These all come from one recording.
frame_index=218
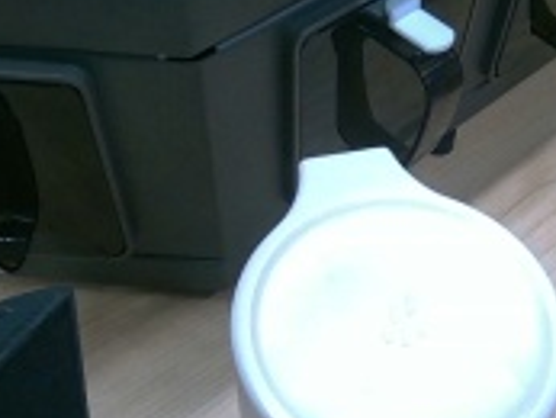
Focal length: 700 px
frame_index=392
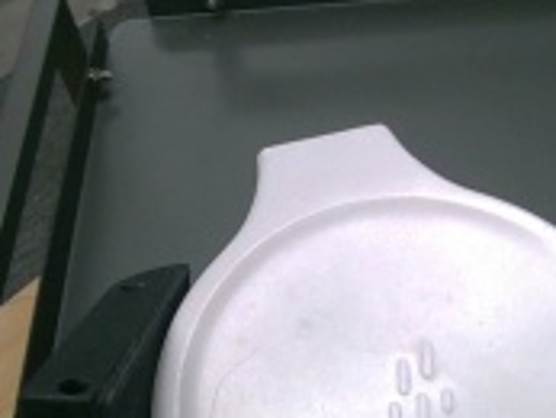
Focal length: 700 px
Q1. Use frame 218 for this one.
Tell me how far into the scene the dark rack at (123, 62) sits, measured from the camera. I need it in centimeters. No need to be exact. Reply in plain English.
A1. Around 21 centimetres.

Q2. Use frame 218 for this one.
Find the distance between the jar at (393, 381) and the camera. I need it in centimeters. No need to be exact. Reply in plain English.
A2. The depth is 15 centimetres.

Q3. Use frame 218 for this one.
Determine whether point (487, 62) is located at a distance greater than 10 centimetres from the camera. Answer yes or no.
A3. Yes

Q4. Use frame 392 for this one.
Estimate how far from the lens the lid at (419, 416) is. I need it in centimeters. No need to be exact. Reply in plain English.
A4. The camera is 9 centimetres from the lid at (419, 416).

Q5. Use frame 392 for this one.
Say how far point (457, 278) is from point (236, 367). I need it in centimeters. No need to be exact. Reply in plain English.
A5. About 3 centimetres apart.

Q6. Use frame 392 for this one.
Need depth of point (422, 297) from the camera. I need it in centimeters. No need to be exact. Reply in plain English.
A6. Somewhere near 9 centimetres.

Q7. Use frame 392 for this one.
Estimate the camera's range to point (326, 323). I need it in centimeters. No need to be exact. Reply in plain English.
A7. That's 9 centimetres.

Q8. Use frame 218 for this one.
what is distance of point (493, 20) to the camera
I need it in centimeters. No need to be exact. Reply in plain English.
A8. I'd say 32 centimetres.

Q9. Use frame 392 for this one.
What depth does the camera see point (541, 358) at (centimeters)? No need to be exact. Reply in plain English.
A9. 9 centimetres.

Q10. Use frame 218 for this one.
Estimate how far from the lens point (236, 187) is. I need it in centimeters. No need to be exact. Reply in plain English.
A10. Approximately 26 centimetres.

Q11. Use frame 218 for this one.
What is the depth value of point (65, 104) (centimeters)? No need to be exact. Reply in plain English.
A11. Roughly 22 centimetres.

